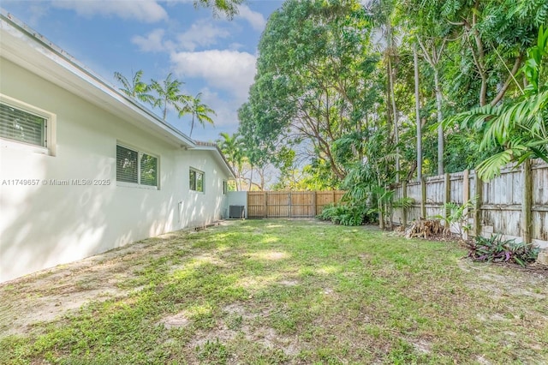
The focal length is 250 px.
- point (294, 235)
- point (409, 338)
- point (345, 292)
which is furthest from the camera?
point (294, 235)

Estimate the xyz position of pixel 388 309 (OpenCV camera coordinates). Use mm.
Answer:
(1011, 1125, 2232)

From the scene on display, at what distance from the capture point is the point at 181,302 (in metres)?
2.41

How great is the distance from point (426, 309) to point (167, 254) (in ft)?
13.1

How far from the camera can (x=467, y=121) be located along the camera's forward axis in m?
3.88

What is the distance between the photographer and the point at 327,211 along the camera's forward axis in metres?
11.4

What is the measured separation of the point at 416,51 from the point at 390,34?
3.23ft

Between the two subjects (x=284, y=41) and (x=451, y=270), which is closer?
(x=451, y=270)

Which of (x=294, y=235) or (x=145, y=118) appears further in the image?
(x=294, y=235)

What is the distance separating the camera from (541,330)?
189 centimetres

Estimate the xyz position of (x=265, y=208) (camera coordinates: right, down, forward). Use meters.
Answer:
(-0.45, 1.44, 13.95)

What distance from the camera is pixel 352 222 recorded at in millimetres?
9367

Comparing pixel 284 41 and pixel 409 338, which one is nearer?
pixel 409 338

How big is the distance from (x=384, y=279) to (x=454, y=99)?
558 cm

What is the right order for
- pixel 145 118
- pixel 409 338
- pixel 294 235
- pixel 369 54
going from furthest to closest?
pixel 369 54
pixel 294 235
pixel 145 118
pixel 409 338

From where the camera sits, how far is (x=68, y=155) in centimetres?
379

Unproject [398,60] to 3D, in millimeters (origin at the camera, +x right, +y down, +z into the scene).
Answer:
(4577, -4483, 9273)

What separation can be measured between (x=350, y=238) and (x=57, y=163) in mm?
5779

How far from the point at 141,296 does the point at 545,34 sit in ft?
16.7

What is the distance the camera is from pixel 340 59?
1051cm

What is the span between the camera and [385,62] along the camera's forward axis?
909 centimetres

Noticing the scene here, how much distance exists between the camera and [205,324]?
78.8 inches

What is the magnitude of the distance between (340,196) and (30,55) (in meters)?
12.6
